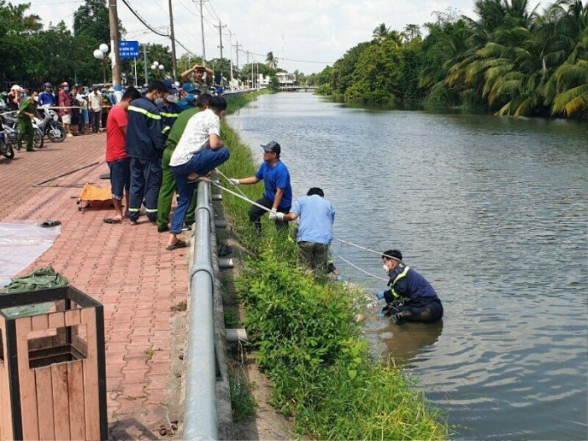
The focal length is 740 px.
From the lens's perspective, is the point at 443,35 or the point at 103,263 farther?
the point at 443,35

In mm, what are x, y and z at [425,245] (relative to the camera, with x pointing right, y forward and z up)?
(2243, 12672, -430)

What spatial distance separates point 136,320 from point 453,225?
9.46 meters

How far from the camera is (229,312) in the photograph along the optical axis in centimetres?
650

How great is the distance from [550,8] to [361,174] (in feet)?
106

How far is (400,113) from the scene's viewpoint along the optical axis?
57219 millimetres

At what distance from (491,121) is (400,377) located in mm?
40402

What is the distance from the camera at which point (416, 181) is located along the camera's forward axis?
20375 millimetres

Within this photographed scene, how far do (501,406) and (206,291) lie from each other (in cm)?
346

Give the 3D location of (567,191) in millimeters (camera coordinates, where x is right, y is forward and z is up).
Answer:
(6804, 18516, 726)

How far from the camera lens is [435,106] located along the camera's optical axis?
6731 cm

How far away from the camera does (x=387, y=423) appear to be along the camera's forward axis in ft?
16.5

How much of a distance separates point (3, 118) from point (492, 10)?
1802 inches

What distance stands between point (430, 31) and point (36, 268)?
7176cm

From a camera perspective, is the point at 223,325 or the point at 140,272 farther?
the point at 140,272

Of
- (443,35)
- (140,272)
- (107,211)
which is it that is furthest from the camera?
(443,35)

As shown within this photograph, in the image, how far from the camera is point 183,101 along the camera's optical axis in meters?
11.3

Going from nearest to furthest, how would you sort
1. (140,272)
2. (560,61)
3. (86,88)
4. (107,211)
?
(140,272), (107,211), (86,88), (560,61)

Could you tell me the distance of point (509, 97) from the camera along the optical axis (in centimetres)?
5244

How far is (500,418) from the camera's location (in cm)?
634

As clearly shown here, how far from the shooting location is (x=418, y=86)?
75938 millimetres

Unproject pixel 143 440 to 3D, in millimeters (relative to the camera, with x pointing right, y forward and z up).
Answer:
(-836, 4137, -1223)

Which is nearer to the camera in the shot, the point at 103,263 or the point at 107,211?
the point at 103,263
